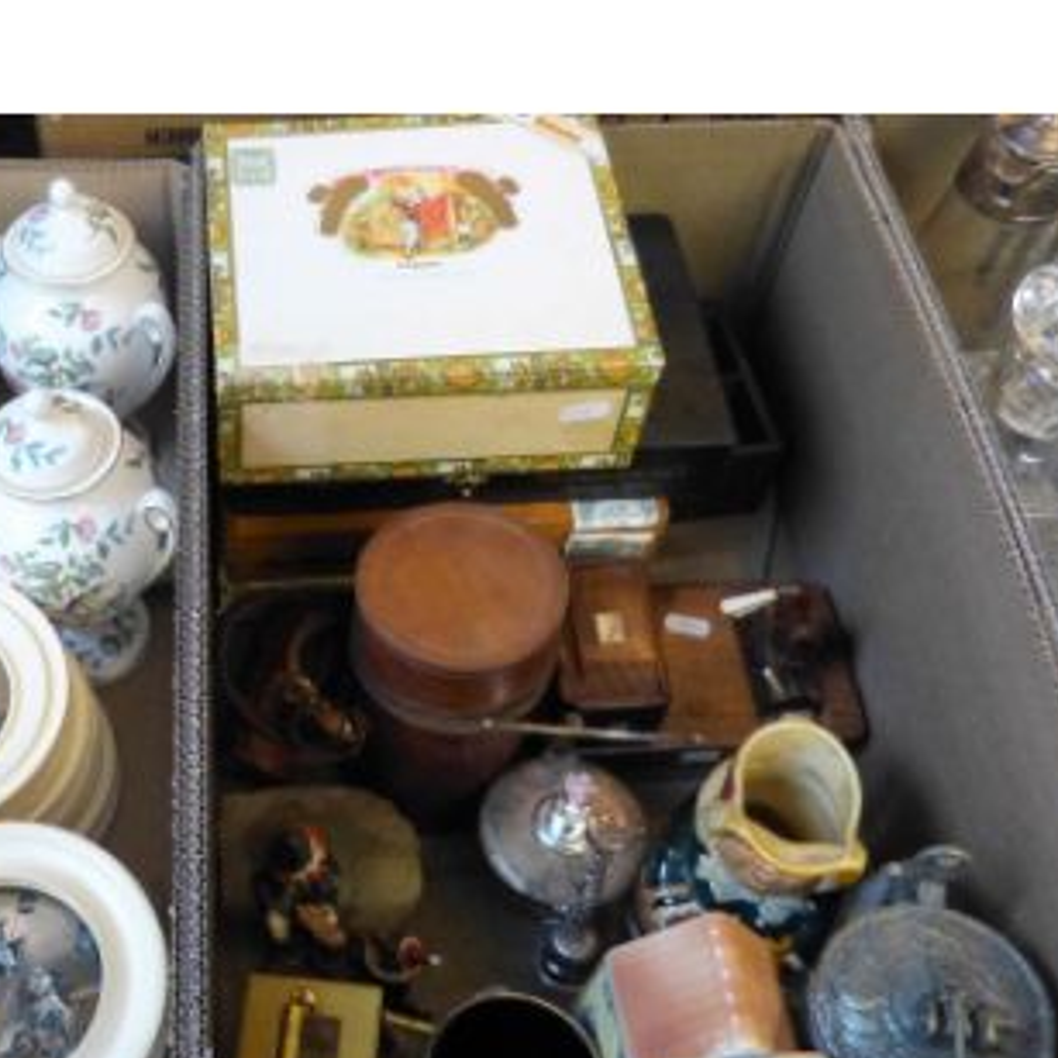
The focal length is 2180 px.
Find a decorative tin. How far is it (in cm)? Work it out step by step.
Pixel: (422, 301)
Edges: (211, 280), (653, 322)
Size in pixels = √((653 − 211)² + (322 − 280)²) = 444 px
Real size ≈ 23.3 cm
Depth = focal length × real size ÷ size in pixels = 2180 × 23.3 ÷ 444 = 114.4 cm
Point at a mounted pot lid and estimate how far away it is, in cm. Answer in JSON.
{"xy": [1, 990], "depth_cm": 100.9}
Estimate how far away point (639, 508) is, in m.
1.210
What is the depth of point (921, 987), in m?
1.007
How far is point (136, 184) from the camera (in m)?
1.223
